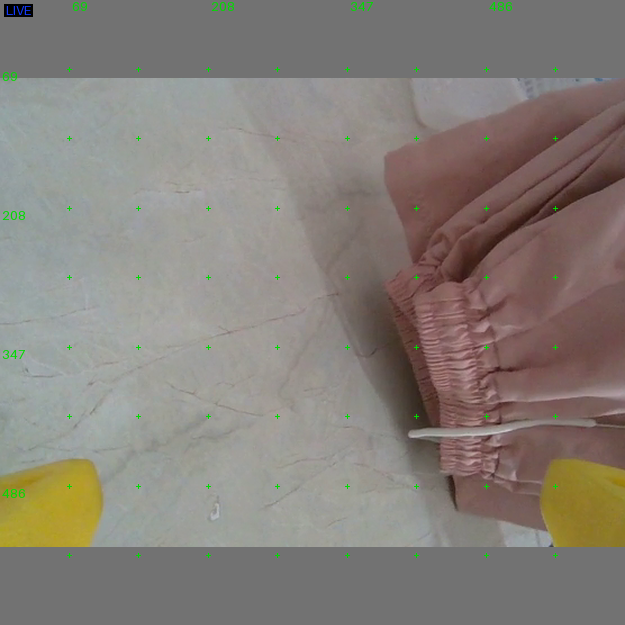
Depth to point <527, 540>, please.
18 inches or so.
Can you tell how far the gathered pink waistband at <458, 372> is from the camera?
The camera is 10 inches from the gathered pink waistband at <458, 372>.
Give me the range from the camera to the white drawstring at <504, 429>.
It's roughly 10 inches from the lens.
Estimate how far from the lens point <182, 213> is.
9 inches or so.
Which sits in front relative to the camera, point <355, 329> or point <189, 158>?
Point <189, 158> sits closer.
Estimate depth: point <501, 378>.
The camera is 10 inches from point <501, 378>.
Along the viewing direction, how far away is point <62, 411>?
7 inches from the camera.
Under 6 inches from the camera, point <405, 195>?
no
